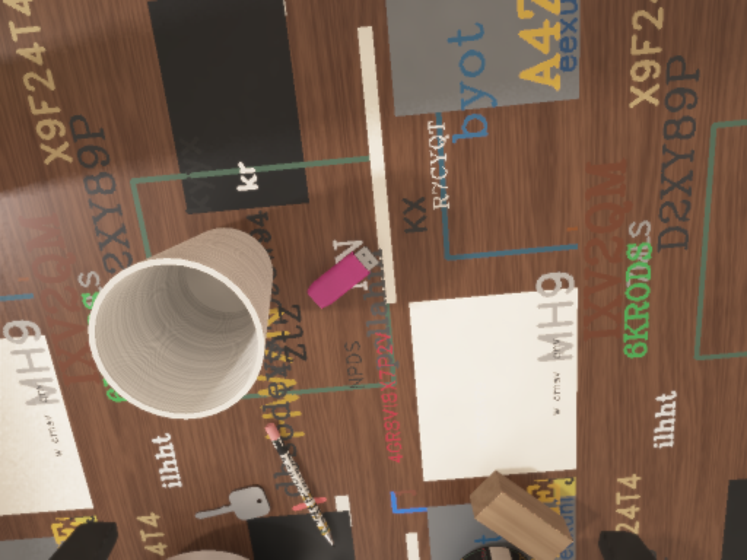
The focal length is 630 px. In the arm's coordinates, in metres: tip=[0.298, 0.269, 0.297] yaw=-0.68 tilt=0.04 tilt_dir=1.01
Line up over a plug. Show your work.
Plug: pixel (342, 277)
Spot straight below the gripper: (369, 195)
Offset right in the picture ≈ -0.015 m
Offset up in the picture ≈ -0.052 m
Picture right, in the arm's axes = (cos(yaw), sin(yaw)) = (cos(-0.68), sin(-0.68)) = (0.778, -0.629)
Picture up, in the arm's axes = (-sin(yaw), cos(yaw)) = (0.629, 0.778)
Move = offset right × picture right + offset up × picture up = -0.015 × (0.778, -0.629) + (-0.052) × (0.629, 0.778) = (-0.044, -0.031) m
New position = tip + move = (0.298, 0.269) + (-0.044, -0.031) = (0.254, 0.238) m
Length of the move = √((-0.044)² + (-0.031)²) = 0.054 m
Lined up to begin with (within 0.02 m)? 0.054 ≥ 0.02, so no
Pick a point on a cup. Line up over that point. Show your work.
Cup: pixel (186, 325)
Spot straight below the gripper: (369, 195)
Offset right in the picture ≈ -0.109 m
Offset up in the picture ≈ -0.077 m
Picture right, in the arm's axes = (cos(yaw), sin(yaw)) = (cos(-0.68), sin(-0.68)) = (0.778, -0.629)
Picture up, in the arm's axes = (-sin(yaw), cos(yaw)) = (0.629, 0.778)
Move = offset right × picture right + offset up × picture up = -0.109 × (0.778, -0.629) + (-0.077) × (0.629, 0.778) = (-0.133, 0.009) m
New position = tip + move = (0.298, 0.269) + (-0.133, 0.009) = (0.165, 0.278) m
Length of the move = √((-0.133)² + 0.009²) = 0.133 m
Lined up to begin with (within 0.02 m)? 0.133 ≥ 0.02, so no
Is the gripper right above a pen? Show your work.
Pen: pixel (299, 481)
Spot straight below the gripper: (369, 195)
Offset right in the picture ≈ -0.043 m
Offset up in the picture ≈ -0.209 m
Picture right, in the arm's axes = (cos(yaw), sin(yaw)) = (cos(-0.68), sin(-0.68)) = (0.778, -0.629)
Picture up, in the arm's axes = (-sin(yaw), cos(yaw)) = (0.629, 0.778)
Move = offset right × picture right + offset up × picture up = -0.043 × (0.778, -0.629) + (-0.209) × (0.629, 0.778) = (-0.165, -0.136) m
New position = tip + move = (0.298, 0.269) + (-0.165, -0.136) = (0.133, 0.133) m
Length of the move = √((-0.165)² + (-0.136)²) = 0.214 m
Lined up (within 0.02 m)? 0.214 ≥ 0.02, so no
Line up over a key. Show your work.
Key: pixel (242, 503)
Spot straight below the gripper: (369, 195)
Offset right in the picture ≈ -0.086 m
Offset up in the picture ≈ -0.232 m
Picture right, in the arm's axes = (cos(yaw), sin(yaw)) = (cos(-0.68), sin(-0.68)) = (0.778, -0.629)
Picture up, in the arm's axes = (-sin(yaw), cos(yaw)) = (0.629, 0.778)
Move = offset right × picture right + offset up × picture up = -0.086 × (0.778, -0.629) + (-0.232) × (0.629, 0.778) = (-0.213, -0.126) m
New position = tip + move = (0.298, 0.269) + (-0.213, -0.126) = (0.085, 0.143) m
Length of the move = √((-0.213)² + (-0.126)²) = 0.247 m
Lined up to begin with (within 0.02 m)? 0.247 ≥ 0.02, so no
